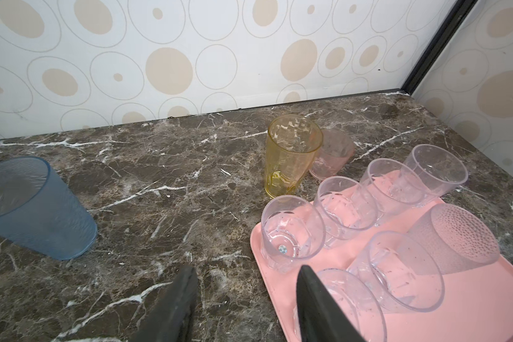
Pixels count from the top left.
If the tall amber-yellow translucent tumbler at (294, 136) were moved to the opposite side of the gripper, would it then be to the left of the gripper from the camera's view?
yes
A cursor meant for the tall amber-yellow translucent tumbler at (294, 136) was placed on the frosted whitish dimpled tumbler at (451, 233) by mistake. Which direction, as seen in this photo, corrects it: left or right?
left
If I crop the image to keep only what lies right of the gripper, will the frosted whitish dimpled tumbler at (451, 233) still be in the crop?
yes
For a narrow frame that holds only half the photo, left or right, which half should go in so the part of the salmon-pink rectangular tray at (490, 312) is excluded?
left
